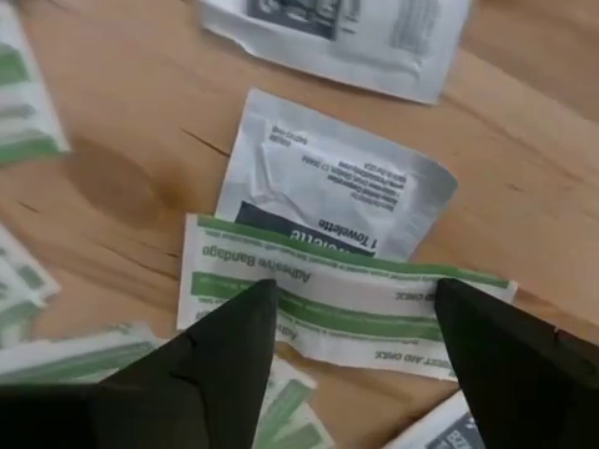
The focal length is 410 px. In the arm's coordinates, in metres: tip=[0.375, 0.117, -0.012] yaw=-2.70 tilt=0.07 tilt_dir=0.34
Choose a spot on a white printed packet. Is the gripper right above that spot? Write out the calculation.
White printed packet: at (337, 175)
Where the gripper would land: (364, 294)
Gap right in the picture ≈ -0.007 m
Gap up in the picture ≈ 0.033 m
Picture right, in the arm's axes = (cos(yaw), sin(yaw)) = (cos(-2.70), sin(-2.70)) = (-0.904, -0.427)
Picture up, in the arm's axes = (-sin(yaw), cos(yaw)) = (0.427, -0.904)
Move = gap right * picture right + gap up * picture up = -0.007 * (-0.904, -0.427) + 0.033 * (0.427, -0.904) = (0.020, -0.027) m
New position = tip + move = (0.375, 0.117) + (0.020, -0.027) = (0.395, 0.090) m
Length of the move = sqrt(0.020^2 + (-0.027)^2) = 0.034 m
Lined up (within 0.02 m)? 0.034 >= 0.02, so no
